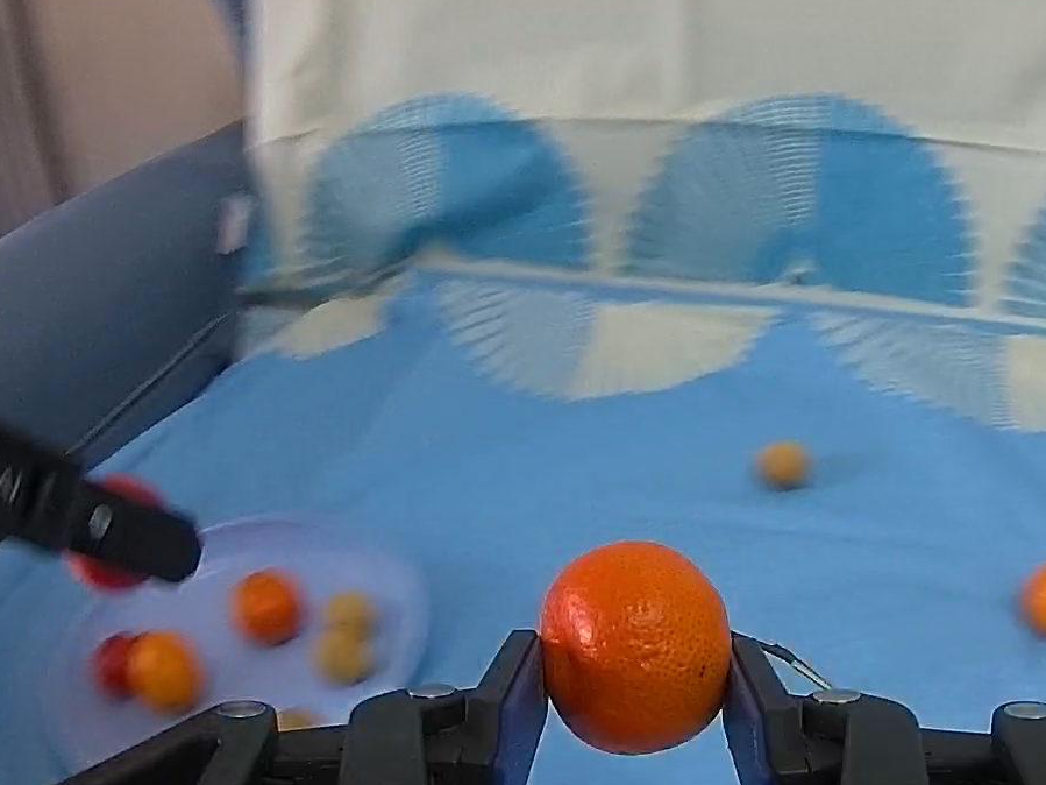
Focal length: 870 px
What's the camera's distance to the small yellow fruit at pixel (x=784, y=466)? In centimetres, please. about 47.3 cm
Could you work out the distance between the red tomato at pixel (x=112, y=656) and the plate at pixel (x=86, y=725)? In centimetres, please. about 3.8 cm
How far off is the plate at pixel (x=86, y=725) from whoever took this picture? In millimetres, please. about 340 mm
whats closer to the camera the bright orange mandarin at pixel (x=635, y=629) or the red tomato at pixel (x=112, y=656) the bright orange mandarin
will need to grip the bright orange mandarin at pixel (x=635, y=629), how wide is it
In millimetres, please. about 28 mm
